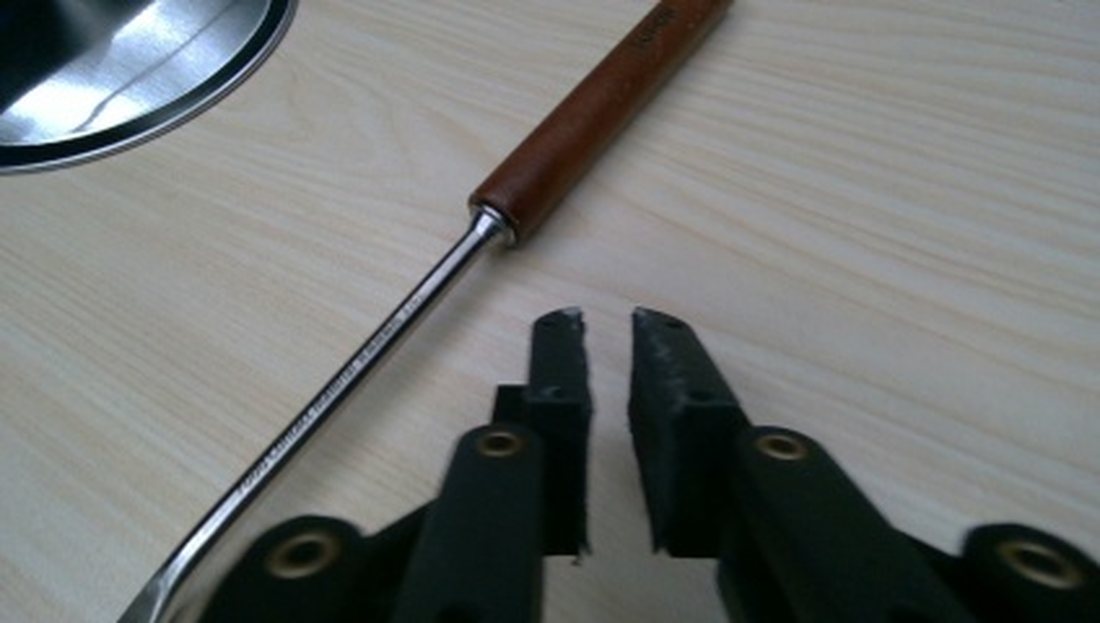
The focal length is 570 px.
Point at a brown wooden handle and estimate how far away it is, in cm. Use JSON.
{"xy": [559, 149], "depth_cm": 14.9}
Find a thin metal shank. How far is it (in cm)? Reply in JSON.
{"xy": [219, 515], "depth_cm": 11.1}
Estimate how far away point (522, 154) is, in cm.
14.7
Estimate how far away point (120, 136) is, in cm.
18.0
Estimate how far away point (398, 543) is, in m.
0.062
